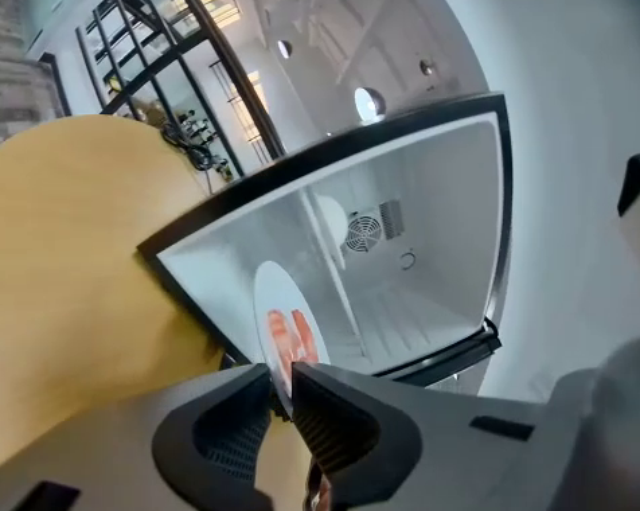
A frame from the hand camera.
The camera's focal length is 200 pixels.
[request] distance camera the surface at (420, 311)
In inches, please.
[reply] 17.1
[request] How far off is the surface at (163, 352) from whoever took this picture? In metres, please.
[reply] 0.188
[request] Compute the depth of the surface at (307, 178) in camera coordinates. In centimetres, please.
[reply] 18.4
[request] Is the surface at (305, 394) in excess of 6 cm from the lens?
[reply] Yes
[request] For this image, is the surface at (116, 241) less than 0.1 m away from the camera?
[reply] No
